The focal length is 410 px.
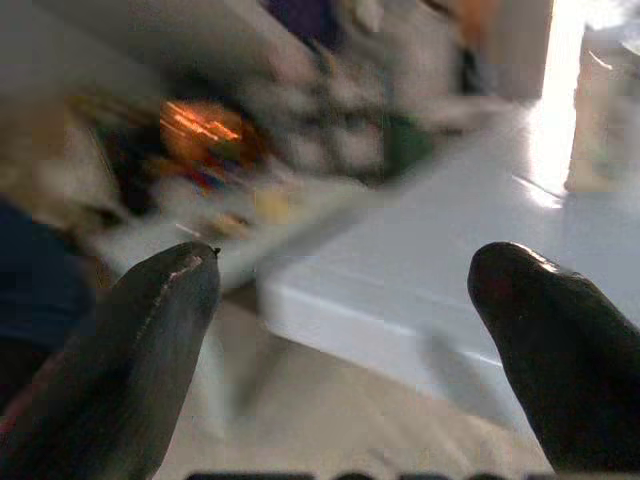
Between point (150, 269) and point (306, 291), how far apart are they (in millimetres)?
176

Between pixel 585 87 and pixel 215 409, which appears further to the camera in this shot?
pixel 215 409

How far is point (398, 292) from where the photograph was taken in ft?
0.782

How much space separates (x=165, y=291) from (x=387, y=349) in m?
0.167

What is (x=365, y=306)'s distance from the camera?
231 millimetres

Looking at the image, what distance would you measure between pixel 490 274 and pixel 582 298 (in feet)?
0.079

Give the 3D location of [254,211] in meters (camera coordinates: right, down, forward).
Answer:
(-0.173, -0.074, 1.038)

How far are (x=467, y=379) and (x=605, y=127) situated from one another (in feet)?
0.900

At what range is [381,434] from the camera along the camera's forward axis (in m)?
0.934

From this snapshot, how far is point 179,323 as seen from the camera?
77mm

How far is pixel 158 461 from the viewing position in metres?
0.074

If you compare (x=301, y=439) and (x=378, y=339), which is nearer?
(x=378, y=339)

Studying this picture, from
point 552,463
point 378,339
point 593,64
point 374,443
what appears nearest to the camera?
point 552,463

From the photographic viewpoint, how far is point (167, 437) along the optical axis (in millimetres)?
76

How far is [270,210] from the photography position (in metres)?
1.036

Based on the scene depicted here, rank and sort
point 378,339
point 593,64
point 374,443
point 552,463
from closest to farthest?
point 552,463 < point 378,339 < point 593,64 < point 374,443

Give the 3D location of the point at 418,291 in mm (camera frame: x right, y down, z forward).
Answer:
(56, 30, 238)

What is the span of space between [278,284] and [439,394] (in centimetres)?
11.5

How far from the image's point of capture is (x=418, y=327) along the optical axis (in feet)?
0.694

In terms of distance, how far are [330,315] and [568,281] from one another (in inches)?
6.73

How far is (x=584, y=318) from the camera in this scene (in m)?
0.069

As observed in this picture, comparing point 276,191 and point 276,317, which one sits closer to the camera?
point 276,317

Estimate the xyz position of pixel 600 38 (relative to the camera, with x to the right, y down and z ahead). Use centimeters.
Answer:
(21.6, -15.8, 31.4)
